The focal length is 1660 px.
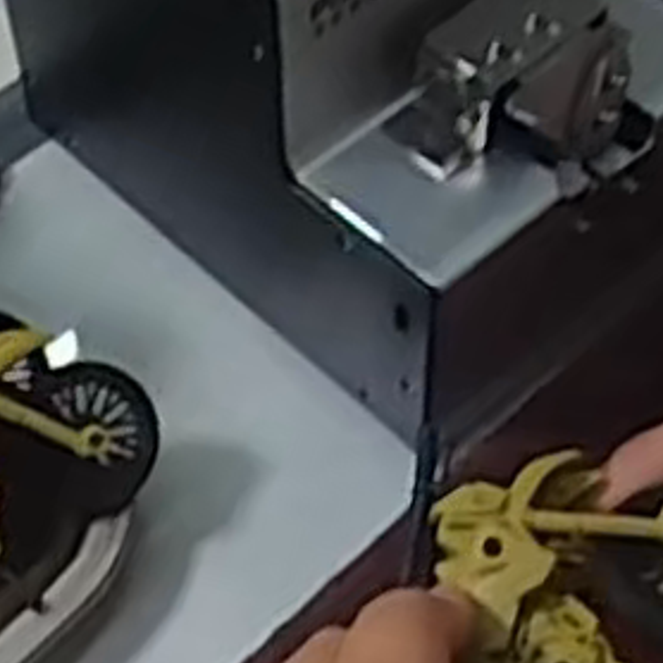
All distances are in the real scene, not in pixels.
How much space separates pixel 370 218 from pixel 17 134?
16.7 cm

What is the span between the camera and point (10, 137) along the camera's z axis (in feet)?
1.74

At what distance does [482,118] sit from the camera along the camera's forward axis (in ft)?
1.36

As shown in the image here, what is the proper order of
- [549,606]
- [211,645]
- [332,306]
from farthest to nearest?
1. [332,306]
2. [211,645]
3. [549,606]

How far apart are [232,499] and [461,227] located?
103mm

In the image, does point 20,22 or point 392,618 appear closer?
point 392,618

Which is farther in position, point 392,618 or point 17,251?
point 17,251

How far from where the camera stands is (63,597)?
1.381 ft

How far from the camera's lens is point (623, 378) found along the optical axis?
47.3 cm

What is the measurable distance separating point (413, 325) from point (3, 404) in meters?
0.10

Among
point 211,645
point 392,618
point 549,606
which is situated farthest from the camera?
point 211,645

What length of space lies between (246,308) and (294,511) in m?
0.07

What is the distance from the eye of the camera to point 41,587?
43.2 cm

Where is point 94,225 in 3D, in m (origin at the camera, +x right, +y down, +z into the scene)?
(-0.074, -0.033, 0.514)

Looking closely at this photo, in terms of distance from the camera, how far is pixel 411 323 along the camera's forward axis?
1.367ft

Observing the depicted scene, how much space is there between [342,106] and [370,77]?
0.034 feet

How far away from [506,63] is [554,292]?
8.5 cm

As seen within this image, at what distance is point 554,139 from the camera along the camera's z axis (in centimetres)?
42.8

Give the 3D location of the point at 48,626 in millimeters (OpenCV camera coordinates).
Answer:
(-71, 73, 417)

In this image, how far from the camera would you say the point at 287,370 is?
1.562ft

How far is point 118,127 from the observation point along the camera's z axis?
0.53 meters

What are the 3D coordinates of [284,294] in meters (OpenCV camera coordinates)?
(-0.014, -0.011, 0.487)

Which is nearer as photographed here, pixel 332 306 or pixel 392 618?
pixel 392 618
